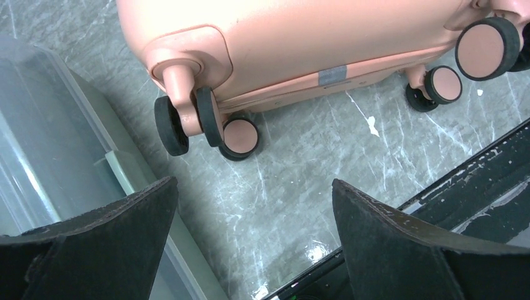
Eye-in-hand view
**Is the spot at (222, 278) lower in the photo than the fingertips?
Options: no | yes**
yes

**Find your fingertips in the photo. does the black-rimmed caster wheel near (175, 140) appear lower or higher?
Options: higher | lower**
higher

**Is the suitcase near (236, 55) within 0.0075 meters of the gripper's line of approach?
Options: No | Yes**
No

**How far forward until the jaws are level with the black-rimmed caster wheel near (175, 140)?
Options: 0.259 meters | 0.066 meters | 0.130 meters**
0.066 meters

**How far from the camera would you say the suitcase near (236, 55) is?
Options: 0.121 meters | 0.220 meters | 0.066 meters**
0.220 meters

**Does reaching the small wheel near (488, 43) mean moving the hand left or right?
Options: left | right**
right

